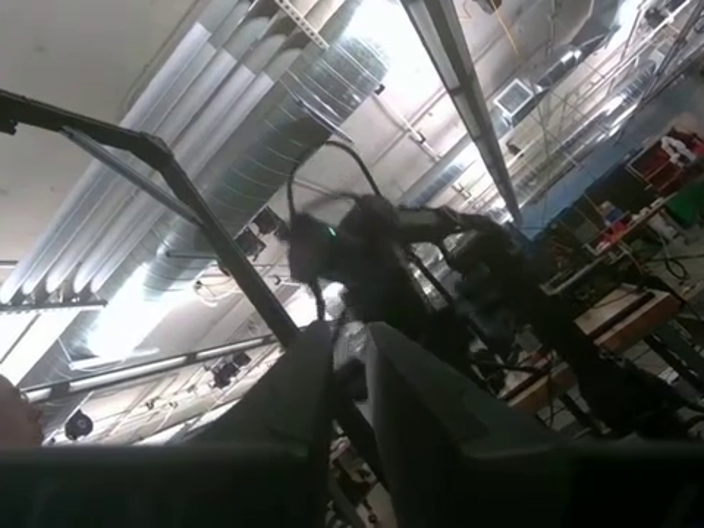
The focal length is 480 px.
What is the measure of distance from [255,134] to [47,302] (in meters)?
1.56

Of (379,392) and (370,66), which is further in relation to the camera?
(370,66)

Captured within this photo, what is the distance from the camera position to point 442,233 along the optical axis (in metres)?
0.67

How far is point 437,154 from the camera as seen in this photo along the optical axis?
4352 millimetres

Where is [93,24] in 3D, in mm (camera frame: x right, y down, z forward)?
(-1053, -978, 1834)

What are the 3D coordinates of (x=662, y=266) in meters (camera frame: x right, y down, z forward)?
(2.708, 0.019, 4.383)

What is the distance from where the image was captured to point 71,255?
2428mm

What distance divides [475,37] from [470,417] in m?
3.67

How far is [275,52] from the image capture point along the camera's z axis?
221.4 cm

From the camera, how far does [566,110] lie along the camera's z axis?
4.71m

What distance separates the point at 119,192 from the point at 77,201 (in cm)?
21.1

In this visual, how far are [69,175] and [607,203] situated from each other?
4.46 meters

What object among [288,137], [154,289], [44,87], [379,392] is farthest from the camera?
[154,289]

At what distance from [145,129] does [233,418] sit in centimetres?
229.0

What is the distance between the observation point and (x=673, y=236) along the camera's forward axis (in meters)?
4.37

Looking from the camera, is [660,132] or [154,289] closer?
[154,289]

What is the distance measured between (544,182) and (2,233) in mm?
4539

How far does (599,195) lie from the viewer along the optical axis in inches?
182.82

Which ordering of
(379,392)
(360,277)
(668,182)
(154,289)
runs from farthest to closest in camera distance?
1. (668,182)
2. (154,289)
3. (360,277)
4. (379,392)

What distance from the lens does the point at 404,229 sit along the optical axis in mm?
597

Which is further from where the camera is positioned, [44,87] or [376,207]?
[44,87]

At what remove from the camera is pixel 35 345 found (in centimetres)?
287.2

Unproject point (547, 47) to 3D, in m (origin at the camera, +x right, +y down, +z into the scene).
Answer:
(1.565, -1.740, 3.940)
